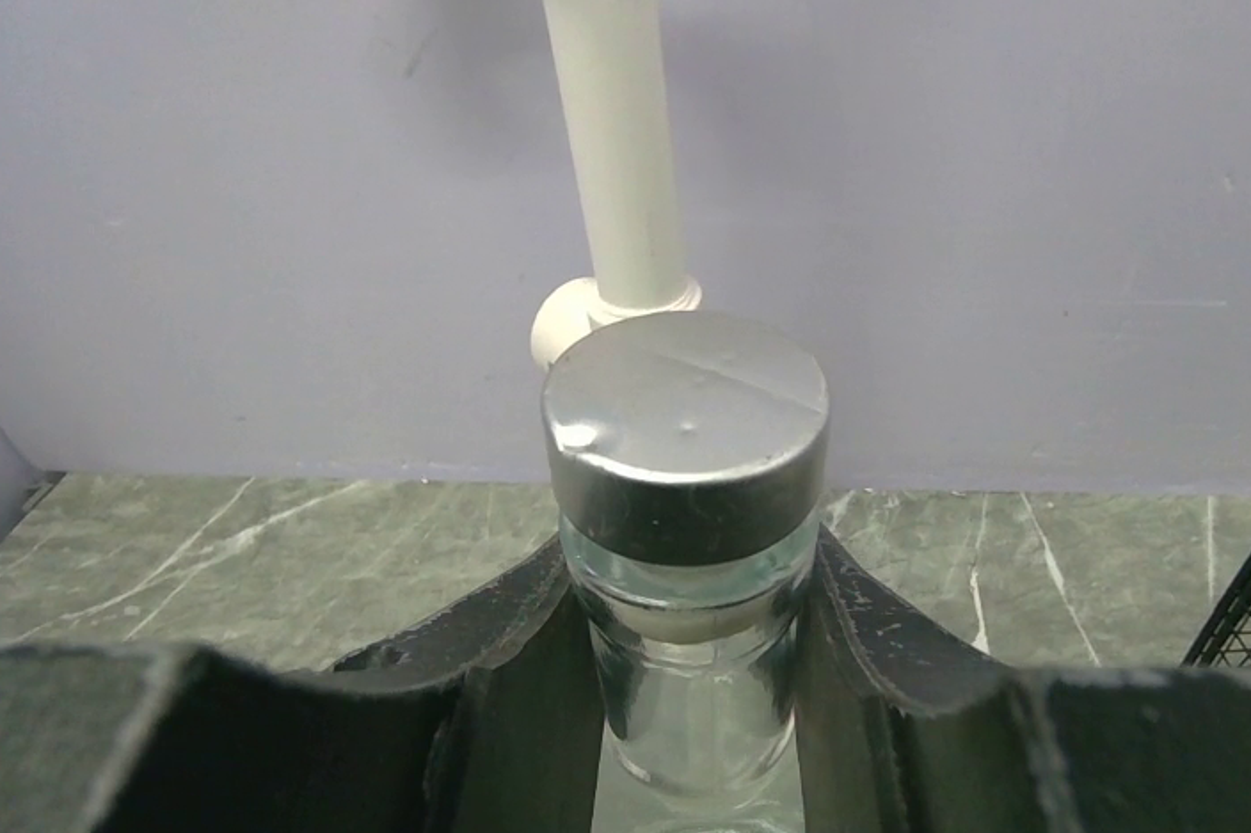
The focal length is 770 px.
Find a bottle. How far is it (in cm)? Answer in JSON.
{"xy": [686, 400], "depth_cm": 8.8}
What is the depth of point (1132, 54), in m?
0.258
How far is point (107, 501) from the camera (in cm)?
42.1
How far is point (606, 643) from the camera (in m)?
0.107
